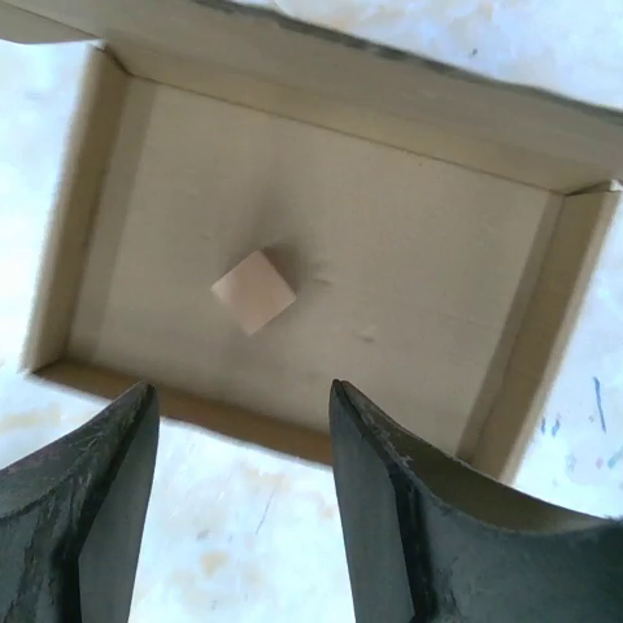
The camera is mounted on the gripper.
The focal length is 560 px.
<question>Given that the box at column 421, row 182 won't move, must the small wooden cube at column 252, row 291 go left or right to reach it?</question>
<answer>right</answer>
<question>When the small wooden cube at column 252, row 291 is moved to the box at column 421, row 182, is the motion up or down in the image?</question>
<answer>up</answer>
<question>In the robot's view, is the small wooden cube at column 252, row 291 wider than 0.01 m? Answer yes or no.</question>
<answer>yes</answer>
